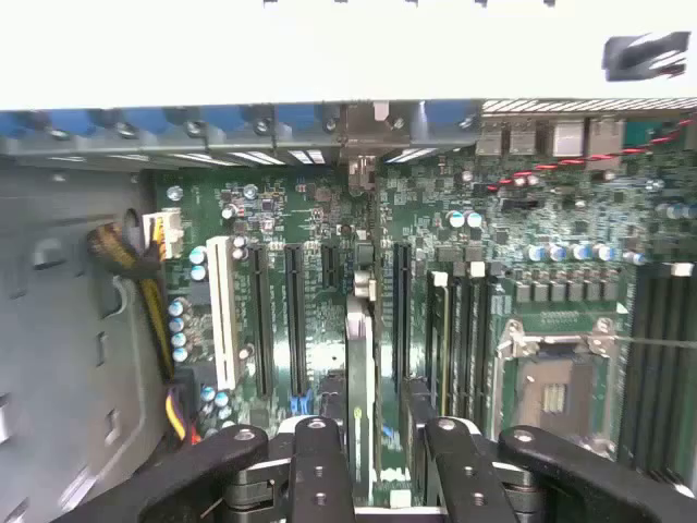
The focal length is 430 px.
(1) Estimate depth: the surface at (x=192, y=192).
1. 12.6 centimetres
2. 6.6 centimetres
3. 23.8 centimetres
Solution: 3.
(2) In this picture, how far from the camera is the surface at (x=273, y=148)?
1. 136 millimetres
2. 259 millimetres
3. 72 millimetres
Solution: 1.
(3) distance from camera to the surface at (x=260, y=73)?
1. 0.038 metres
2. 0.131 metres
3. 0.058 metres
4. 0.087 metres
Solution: 4.
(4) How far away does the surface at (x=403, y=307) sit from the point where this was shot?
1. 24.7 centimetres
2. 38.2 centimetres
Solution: 1.
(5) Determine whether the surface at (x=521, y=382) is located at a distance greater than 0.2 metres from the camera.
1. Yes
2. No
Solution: 1.
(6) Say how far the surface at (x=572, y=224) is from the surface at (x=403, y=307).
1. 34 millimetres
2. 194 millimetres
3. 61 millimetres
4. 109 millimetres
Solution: 4.
